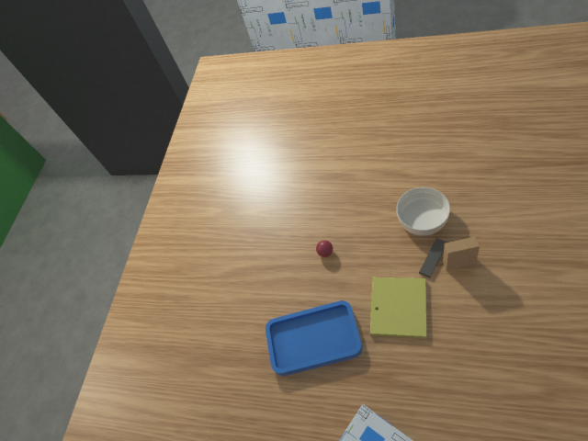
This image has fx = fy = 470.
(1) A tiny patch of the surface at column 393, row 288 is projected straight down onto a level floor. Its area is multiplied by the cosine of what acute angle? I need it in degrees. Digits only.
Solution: 0
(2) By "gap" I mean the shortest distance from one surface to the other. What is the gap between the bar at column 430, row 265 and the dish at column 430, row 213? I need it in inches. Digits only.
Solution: 0.3
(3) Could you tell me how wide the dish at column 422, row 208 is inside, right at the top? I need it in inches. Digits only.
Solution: 3.3
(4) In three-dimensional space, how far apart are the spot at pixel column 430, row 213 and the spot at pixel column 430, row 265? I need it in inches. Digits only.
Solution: 4.0
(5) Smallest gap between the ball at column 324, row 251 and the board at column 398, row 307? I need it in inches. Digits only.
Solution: 3.2
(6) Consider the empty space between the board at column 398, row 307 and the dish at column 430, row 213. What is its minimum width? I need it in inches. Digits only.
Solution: 3.0
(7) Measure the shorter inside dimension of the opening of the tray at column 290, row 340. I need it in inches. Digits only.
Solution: 3.0
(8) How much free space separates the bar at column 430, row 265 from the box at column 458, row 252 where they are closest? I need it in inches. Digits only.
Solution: 0.2
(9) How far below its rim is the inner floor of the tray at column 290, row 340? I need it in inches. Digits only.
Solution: 0.4
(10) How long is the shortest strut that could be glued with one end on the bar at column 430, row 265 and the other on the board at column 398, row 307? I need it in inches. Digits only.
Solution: 0.3
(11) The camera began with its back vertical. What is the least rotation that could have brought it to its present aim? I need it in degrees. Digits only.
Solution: 55
